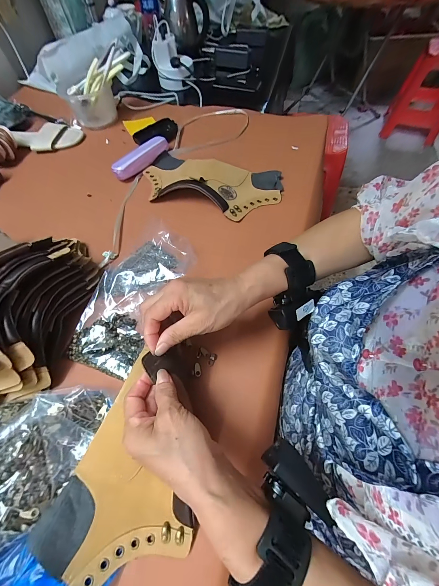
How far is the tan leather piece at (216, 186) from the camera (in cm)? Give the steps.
Opposite edges: (143, 174), (280, 200)
Real span ≈ 28.4 cm
Span in the image = sqrt((280 - 143)^2 + (200 - 174)^2) = 139 px
Focal length ≈ 240 px
Depth = focal length * real span / span in the image = 240 * 28.4 / 139 = 49.0 cm
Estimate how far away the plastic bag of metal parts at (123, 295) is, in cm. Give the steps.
Opposite edges: (167, 231), (89, 367)
Real span ≈ 25.5 cm
Span in the image = sqrt((167 - 89)^2 + (367 - 231)^2) = 157 px
Depth = focal length * real span / span in the image = 240 * 25.5 / 157 = 39.0 cm
